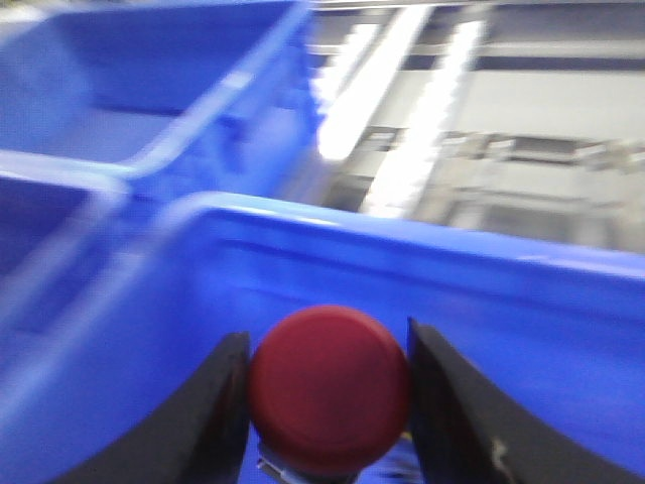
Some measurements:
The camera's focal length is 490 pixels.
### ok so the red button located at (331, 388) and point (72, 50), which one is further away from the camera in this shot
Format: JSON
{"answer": "point (72, 50)"}

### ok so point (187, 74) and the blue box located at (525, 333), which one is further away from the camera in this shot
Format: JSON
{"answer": "point (187, 74)"}

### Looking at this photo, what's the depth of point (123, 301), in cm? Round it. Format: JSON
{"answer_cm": 26}

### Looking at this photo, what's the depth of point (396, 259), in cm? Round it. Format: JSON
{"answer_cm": 28}

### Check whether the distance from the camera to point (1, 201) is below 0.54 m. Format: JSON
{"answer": true}

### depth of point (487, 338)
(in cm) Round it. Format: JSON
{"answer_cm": 29}

